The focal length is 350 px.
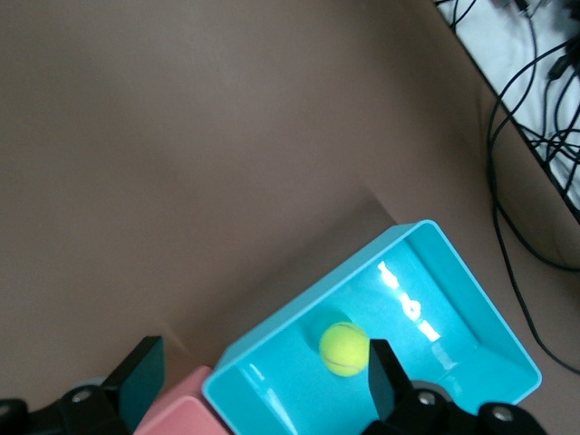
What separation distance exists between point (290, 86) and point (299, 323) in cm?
32.4

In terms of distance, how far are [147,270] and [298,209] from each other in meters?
0.220

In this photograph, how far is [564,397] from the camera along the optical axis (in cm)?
51.2

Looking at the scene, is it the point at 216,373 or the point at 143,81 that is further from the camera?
the point at 143,81

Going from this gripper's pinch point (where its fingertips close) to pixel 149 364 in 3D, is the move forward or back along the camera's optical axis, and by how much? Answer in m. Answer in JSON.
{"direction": "back", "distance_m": 0.028}

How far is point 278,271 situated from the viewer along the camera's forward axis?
1.580 ft

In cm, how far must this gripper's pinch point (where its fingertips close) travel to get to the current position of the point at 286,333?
33.8

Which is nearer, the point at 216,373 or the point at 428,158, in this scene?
the point at 216,373

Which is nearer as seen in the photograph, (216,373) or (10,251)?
(216,373)

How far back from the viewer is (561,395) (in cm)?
51.2

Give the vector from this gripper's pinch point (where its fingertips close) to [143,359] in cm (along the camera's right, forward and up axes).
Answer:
(-4.4, -3.4, 0.8)

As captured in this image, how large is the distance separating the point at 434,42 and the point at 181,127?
1.199ft

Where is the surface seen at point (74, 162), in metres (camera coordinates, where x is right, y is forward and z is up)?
(-0.287, 0.460, 0.075)

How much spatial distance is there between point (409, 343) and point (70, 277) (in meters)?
0.474

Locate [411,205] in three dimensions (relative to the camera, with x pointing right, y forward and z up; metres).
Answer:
(0.167, 0.488, 0.019)

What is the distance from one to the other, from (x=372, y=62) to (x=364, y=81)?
0.090ft

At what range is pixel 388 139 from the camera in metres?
0.482

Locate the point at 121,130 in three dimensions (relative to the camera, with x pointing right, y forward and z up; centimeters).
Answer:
(-22.6, 46.2, 11.8)

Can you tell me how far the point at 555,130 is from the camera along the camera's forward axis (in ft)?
1.626

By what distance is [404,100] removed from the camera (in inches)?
18.96

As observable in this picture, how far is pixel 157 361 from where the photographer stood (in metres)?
0.144

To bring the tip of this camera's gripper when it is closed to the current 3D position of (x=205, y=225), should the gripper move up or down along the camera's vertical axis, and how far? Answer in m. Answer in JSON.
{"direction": "up", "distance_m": 0.051}

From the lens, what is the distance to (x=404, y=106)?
482 millimetres

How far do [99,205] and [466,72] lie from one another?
53.4 centimetres

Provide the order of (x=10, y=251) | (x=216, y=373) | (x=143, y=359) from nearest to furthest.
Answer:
(x=143, y=359)
(x=216, y=373)
(x=10, y=251)

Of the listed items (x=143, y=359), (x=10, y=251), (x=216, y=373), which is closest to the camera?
(x=143, y=359)

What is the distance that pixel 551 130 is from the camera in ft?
1.626
